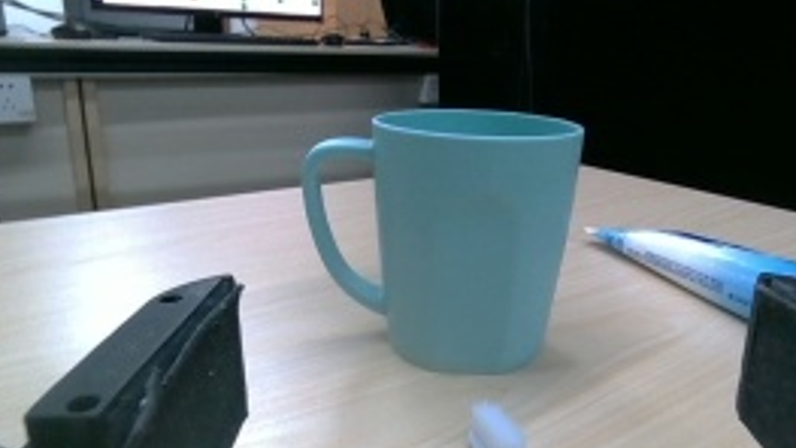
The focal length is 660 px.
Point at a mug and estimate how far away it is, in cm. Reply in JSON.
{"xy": [473, 168], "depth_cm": 23.8}
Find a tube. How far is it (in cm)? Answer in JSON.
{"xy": [709, 264], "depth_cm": 36.1}
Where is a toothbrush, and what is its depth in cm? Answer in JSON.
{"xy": [494, 440], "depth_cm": 21.4}
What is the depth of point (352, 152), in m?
0.272
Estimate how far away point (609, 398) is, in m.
0.265
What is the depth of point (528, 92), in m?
1.566
